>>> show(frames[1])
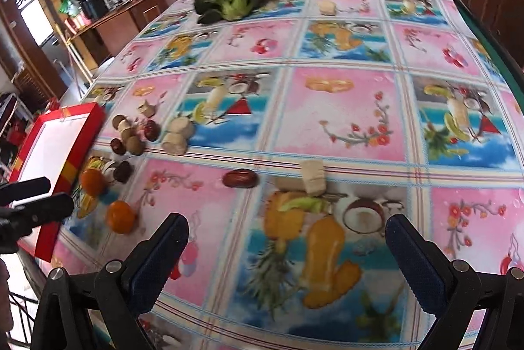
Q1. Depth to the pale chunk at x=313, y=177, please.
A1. 17.2 cm.

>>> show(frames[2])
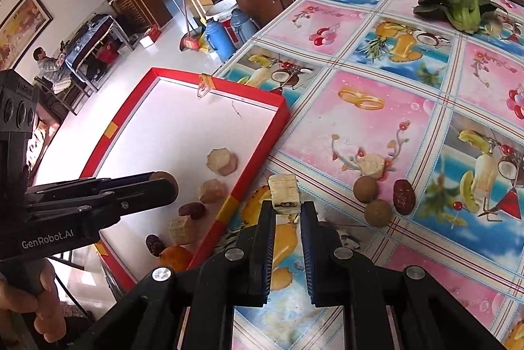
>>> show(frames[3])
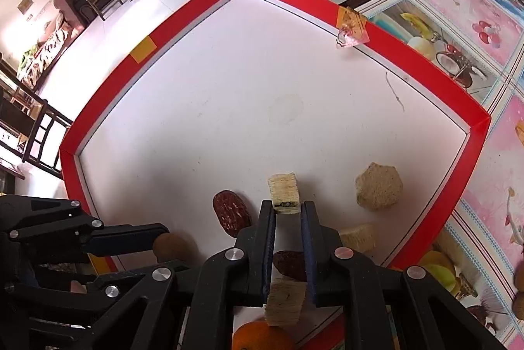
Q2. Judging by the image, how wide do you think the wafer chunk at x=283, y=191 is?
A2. 1.4 cm.

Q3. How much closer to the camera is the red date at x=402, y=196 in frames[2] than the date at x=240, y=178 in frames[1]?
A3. 2.7 cm.

